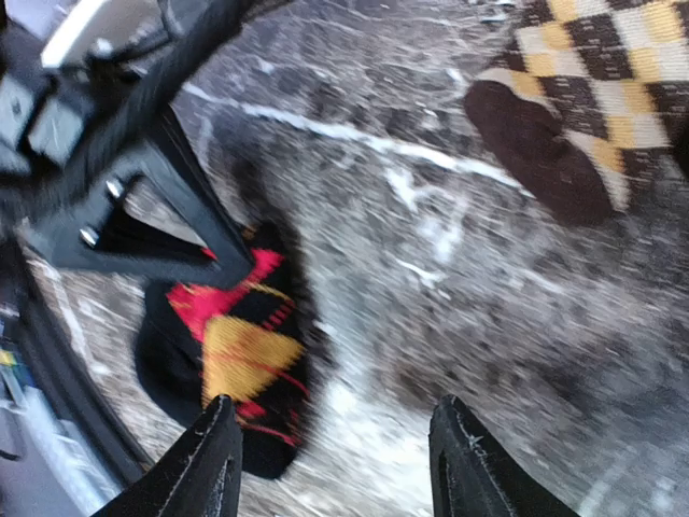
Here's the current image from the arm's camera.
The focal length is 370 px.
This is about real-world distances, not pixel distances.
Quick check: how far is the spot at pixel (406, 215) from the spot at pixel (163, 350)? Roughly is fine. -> 5 inches
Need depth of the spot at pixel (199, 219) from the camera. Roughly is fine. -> 5 inches
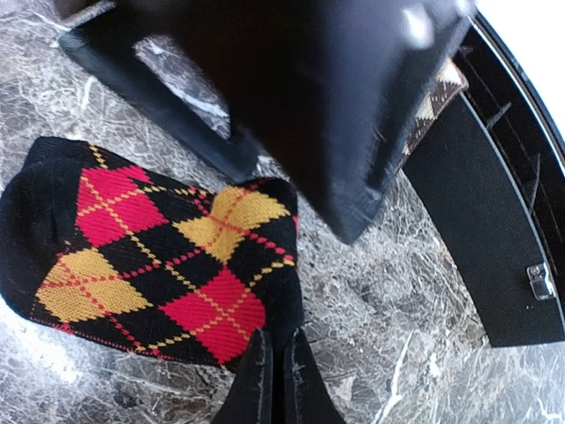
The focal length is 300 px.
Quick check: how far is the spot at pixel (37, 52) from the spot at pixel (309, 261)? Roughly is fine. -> 9 inches
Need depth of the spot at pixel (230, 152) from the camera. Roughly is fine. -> 4 inches
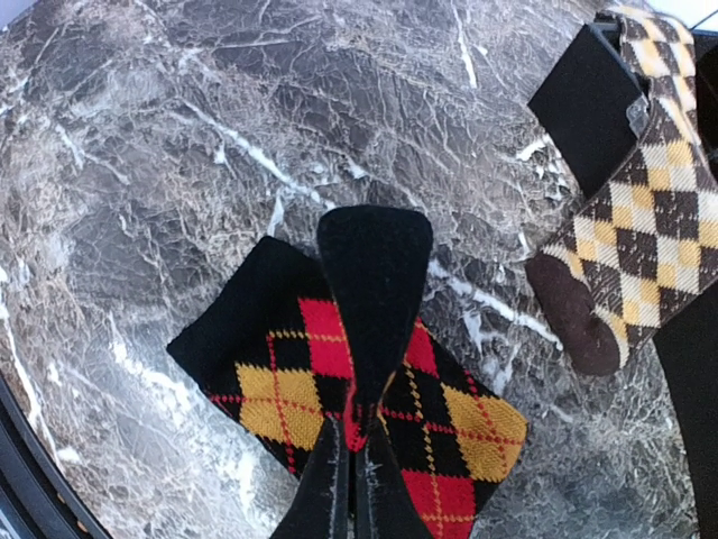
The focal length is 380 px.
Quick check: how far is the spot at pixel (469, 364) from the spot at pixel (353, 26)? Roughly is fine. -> 9 inches
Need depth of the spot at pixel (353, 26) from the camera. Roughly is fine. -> 9 inches
